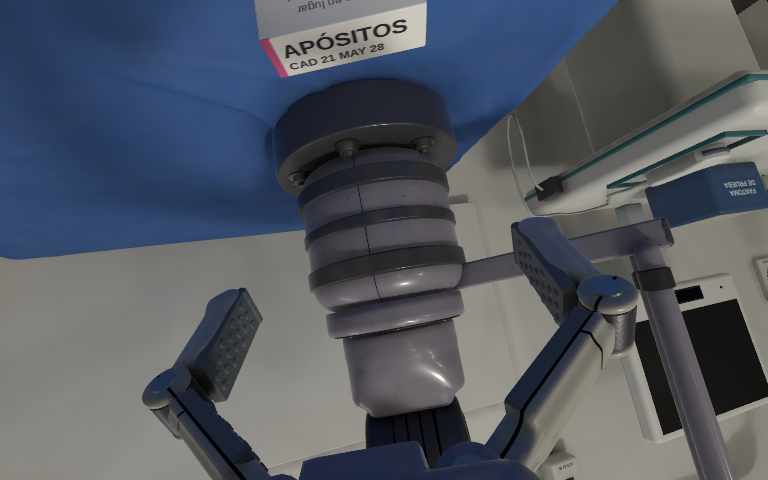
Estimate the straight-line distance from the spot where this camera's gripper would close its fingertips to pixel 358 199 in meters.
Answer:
0.211

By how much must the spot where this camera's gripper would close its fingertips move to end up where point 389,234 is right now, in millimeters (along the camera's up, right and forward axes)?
(16, 7, 197)

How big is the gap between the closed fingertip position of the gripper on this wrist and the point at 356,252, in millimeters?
199

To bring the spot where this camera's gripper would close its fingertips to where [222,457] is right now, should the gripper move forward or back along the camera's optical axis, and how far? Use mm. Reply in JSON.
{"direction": "back", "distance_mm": 55}

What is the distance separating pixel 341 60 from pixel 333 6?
2.3cm

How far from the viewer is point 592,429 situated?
102.1cm

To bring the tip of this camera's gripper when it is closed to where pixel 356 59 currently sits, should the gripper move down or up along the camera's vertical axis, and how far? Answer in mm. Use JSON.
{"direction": "up", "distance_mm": 95}

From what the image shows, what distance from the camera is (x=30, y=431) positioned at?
685mm

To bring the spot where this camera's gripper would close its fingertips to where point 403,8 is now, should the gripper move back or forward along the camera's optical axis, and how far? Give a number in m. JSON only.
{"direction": "forward", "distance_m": 0.019}

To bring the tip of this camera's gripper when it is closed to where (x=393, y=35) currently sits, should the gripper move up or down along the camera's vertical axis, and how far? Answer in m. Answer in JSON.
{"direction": "up", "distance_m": 0.100}

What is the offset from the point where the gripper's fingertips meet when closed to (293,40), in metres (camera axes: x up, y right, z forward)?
(0.094, -0.036, 0.025)

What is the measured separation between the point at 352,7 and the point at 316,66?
32 millimetres

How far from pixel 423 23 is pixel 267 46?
0.218 feet

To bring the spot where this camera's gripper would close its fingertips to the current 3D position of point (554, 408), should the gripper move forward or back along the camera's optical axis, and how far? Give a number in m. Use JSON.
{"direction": "back", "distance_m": 0.062}

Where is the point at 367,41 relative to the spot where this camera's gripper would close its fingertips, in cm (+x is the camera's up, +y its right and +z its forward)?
(9.8, -0.5, 3.3)

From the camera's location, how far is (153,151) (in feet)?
1.263

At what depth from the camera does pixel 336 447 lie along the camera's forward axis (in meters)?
0.813

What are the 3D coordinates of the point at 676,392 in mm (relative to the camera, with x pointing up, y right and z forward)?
(-127, 244, 308)

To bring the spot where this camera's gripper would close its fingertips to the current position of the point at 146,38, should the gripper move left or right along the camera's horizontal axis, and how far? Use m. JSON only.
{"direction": "left", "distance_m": 0.158}

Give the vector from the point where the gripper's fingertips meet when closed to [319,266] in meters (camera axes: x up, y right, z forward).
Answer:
(-0.014, -0.060, 0.223)
